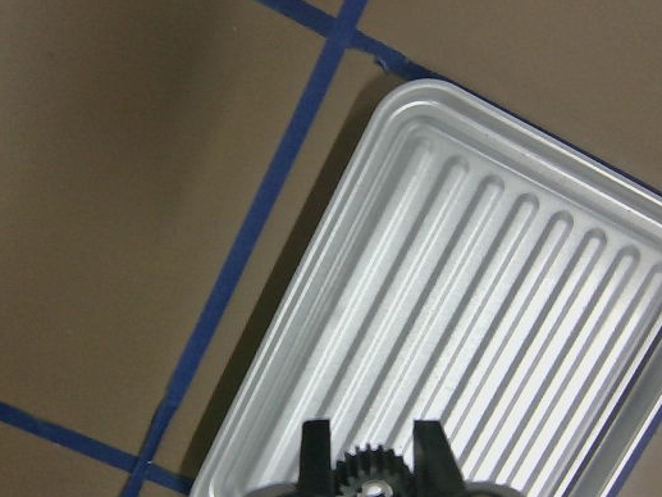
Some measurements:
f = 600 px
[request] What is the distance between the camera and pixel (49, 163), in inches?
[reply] around 11.0 inches
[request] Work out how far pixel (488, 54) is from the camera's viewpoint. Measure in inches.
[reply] around 11.1 inches
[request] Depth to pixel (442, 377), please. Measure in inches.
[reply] around 12.1 inches
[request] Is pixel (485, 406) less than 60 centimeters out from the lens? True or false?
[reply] true
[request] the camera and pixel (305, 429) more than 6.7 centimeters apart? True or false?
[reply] true
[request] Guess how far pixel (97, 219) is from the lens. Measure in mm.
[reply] around 284 millimeters
